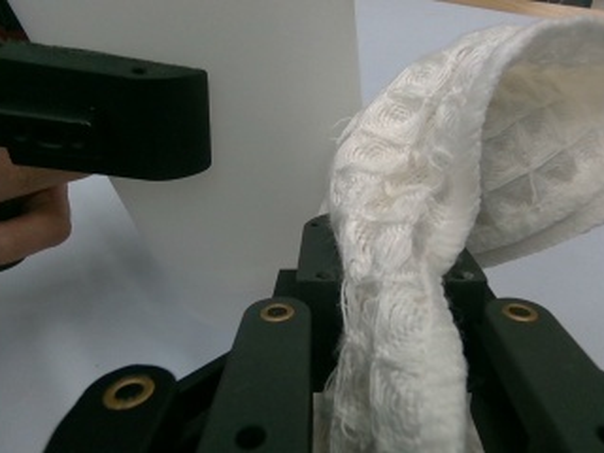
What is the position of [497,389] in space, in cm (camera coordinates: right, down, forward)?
(3.3, 2.8, 6.6)

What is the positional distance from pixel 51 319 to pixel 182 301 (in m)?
0.069

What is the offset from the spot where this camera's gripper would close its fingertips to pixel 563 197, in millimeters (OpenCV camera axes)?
(57, -15, 2)

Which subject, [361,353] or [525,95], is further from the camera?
[525,95]

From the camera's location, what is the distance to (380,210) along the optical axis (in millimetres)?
79

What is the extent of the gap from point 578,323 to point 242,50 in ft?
0.540

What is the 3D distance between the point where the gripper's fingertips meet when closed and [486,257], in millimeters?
52

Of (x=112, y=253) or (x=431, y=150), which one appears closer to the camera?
(x=431, y=150)

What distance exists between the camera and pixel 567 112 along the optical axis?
0.102 metres

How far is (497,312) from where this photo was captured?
0.070 meters

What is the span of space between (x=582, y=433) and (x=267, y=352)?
0.140ft

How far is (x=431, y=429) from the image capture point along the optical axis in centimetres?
5.6

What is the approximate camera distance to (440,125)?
7.8cm

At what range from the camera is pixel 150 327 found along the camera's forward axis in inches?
8.02

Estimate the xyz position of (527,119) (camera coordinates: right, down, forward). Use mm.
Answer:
(62, -29, 106)

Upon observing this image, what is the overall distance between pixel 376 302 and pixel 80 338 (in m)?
0.186

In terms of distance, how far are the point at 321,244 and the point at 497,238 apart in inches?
2.63

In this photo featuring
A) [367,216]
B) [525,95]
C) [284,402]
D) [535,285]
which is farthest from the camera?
[535,285]

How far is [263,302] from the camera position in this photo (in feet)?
0.250

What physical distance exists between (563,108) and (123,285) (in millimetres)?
215

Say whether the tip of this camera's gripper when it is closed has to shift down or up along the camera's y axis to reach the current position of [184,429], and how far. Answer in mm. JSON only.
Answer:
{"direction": "down", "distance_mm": 23}

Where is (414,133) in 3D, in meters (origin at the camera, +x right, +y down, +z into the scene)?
(0.024, -0.020, 0.085)

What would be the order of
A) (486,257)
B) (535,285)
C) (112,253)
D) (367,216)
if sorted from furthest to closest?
(112,253) → (535,285) → (486,257) → (367,216)

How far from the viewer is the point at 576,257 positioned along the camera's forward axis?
18.0cm

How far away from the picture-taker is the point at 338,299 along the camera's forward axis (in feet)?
0.262

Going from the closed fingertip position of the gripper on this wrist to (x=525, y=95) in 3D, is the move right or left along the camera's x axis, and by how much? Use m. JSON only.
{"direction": "right", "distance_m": 0.038}
